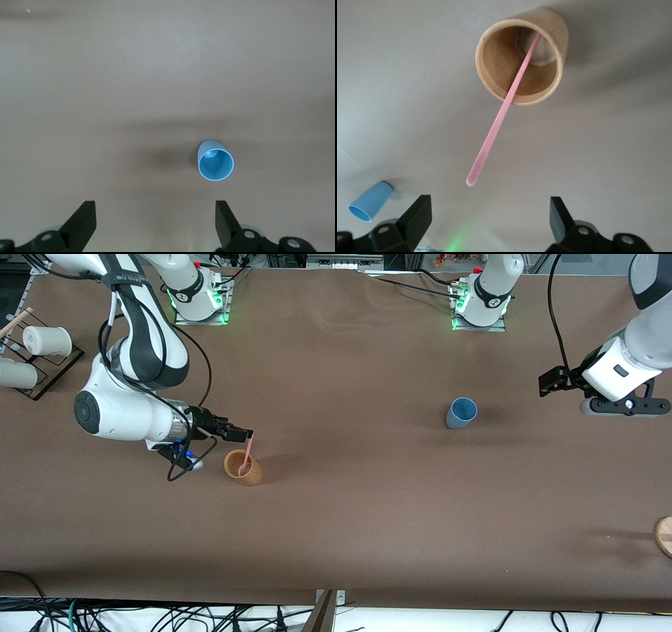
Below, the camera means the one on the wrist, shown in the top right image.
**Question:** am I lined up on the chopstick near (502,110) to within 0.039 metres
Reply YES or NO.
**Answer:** NO

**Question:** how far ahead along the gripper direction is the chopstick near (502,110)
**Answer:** 4.3 centimetres

